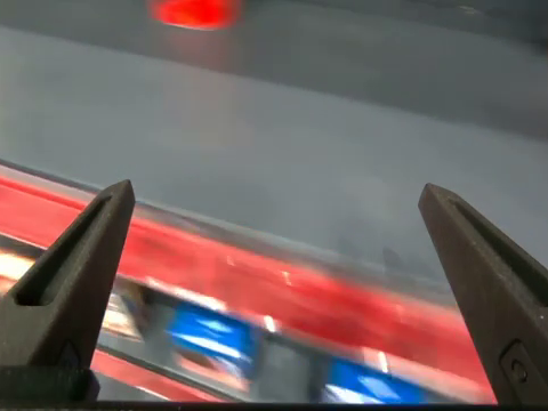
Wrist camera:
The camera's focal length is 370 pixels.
Point [53, 292] is at a depth of eight centimetres.
Point [312, 66] appears at a camera distance of twenty-nine centimetres.
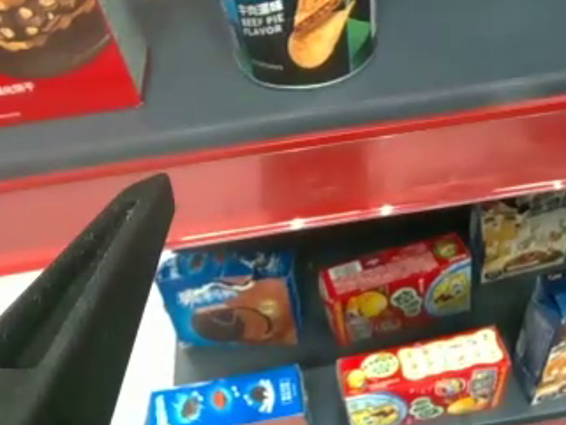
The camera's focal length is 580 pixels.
Point [337, 328] is at a depth of sixty centimetres.
Point [540, 208] appears at a camera distance of fifty-six centimetres.
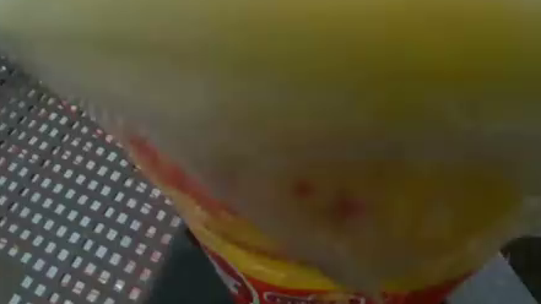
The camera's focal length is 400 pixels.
Point [61, 232] is at a depth of twenty-five centimetres.
Point [23, 125] appears at a camera distance of twenty-nine centimetres.
